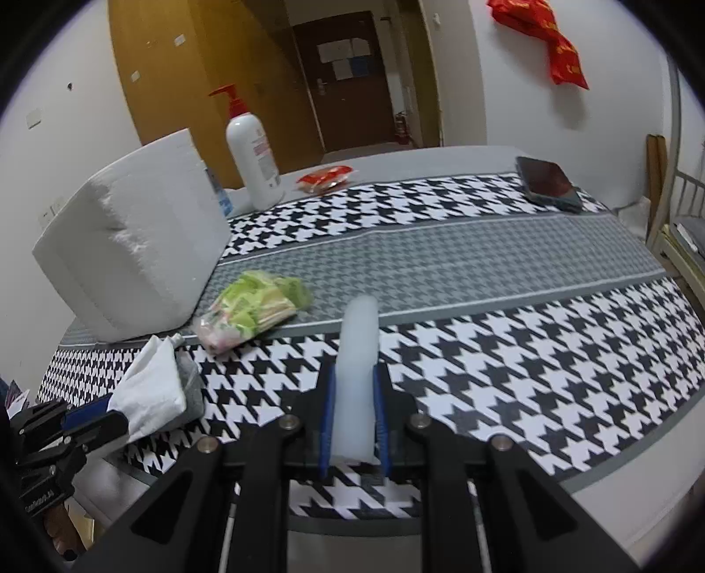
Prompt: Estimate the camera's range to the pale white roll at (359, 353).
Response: 134 mm

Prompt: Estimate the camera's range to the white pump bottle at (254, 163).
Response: 316 mm

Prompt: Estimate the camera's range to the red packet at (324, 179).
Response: 345 mm

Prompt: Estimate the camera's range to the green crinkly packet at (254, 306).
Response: 178 mm

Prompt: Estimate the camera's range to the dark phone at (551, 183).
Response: 256 mm

